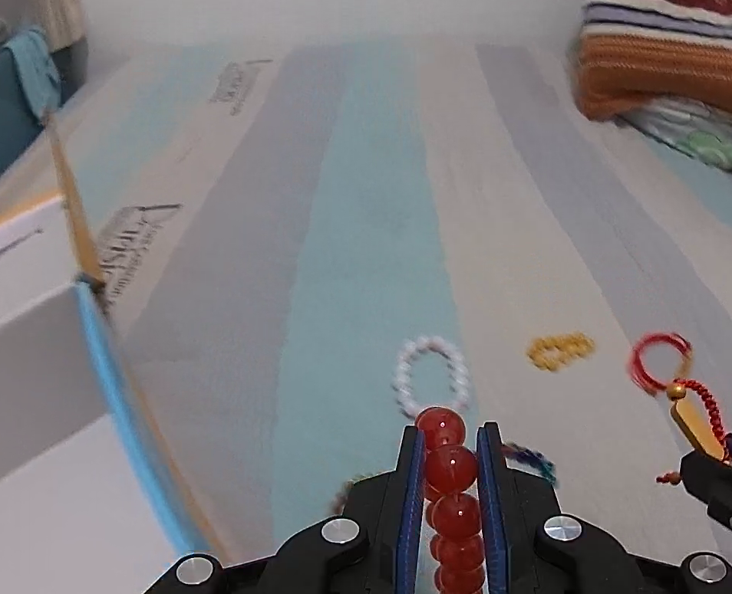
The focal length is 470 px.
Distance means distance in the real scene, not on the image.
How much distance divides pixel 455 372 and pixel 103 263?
410mm

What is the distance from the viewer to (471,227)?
0.509 m

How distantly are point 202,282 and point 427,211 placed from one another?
260mm

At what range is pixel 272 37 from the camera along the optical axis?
1.057 m

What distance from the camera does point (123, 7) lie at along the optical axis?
3.134 feet

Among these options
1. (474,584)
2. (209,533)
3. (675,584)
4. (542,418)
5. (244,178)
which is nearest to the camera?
(675,584)

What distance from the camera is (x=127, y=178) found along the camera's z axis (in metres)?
0.647

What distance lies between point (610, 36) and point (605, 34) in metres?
0.010

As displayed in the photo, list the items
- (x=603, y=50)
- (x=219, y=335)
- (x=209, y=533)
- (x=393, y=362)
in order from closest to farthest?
(x=209, y=533) → (x=393, y=362) → (x=219, y=335) → (x=603, y=50)

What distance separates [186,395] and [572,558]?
33.1 cm

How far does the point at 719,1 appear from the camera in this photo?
0.595 metres

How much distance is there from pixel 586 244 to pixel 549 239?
44 mm

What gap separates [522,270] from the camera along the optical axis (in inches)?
17.56

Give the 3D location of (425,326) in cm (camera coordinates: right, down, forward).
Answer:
(4.9, 2.5, 38.8)

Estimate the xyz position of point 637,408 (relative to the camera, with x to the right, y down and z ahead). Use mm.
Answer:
(207, 85, 313)

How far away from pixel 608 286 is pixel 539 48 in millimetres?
908

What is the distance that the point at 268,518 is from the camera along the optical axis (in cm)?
27.0

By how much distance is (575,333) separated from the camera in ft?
1.229

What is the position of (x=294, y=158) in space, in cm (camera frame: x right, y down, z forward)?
(-10.7, -19.8, 65.5)

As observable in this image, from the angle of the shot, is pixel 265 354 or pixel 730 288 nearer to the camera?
pixel 265 354

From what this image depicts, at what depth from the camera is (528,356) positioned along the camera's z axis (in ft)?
1.173

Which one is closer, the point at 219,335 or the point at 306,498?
the point at 306,498
